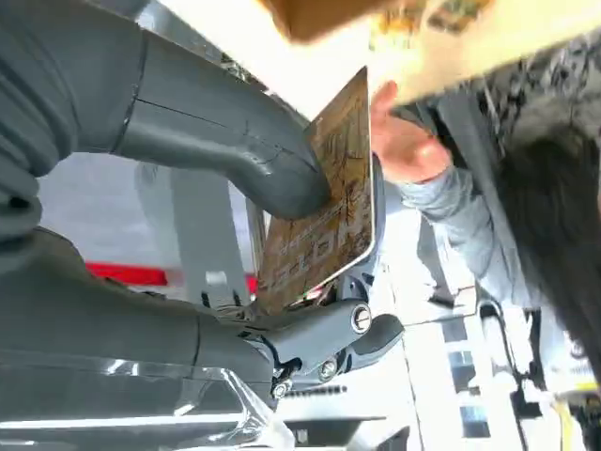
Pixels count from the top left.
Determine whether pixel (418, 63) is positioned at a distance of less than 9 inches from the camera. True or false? false
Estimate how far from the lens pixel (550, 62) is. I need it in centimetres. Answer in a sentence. The estimated depth of pixel (550, 62) from the camera is 65.3 centimetres.
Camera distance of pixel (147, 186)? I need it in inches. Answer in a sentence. The distance between the lens and pixel (147, 186) is 45.8 inches.
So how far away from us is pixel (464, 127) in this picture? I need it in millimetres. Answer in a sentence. Relative to the camera, pixel (464, 127) sits at a depth of 683 millimetres.
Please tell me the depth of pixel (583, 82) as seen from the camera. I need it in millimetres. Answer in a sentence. In this image, the depth of pixel (583, 82) is roughly 645 millimetres.
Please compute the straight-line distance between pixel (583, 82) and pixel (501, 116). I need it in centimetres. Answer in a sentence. A straight line from pixel (583, 82) to pixel (501, 116) would be 13.3 centimetres long.
